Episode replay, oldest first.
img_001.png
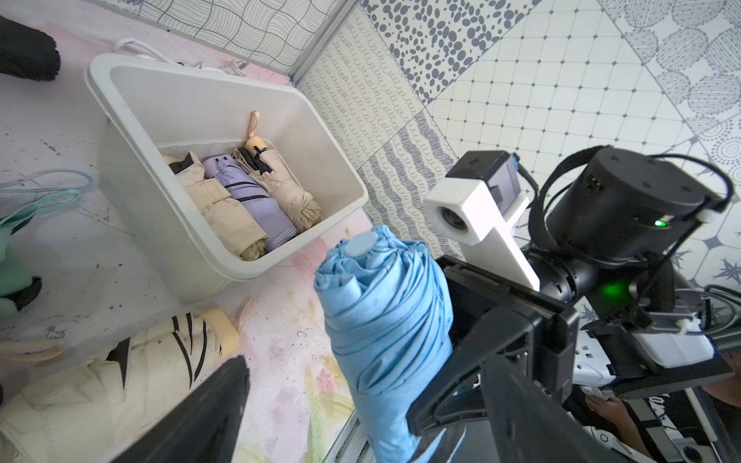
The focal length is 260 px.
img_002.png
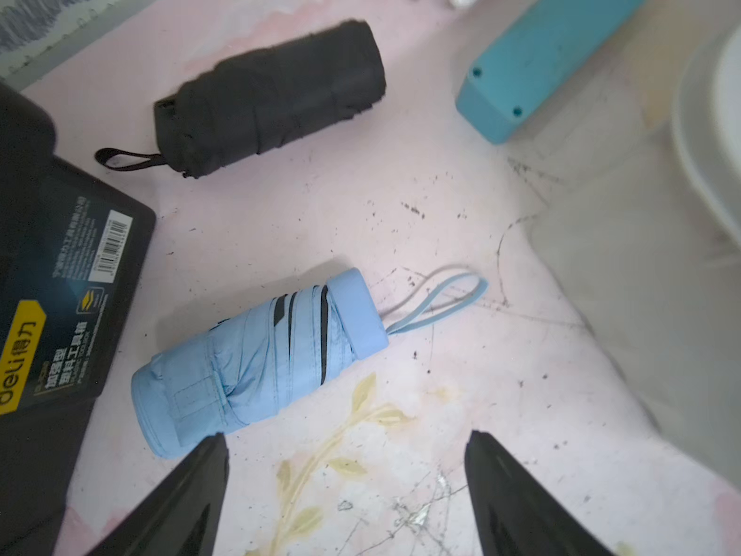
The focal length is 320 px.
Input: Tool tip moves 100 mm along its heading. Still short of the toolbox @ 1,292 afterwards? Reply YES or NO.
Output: NO
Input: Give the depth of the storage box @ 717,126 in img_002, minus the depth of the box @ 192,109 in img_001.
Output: -224 mm
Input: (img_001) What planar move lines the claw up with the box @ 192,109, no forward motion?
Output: 202 mm to the left, 65 mm up
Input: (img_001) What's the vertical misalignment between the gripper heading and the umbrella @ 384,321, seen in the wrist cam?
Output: 1 mm up
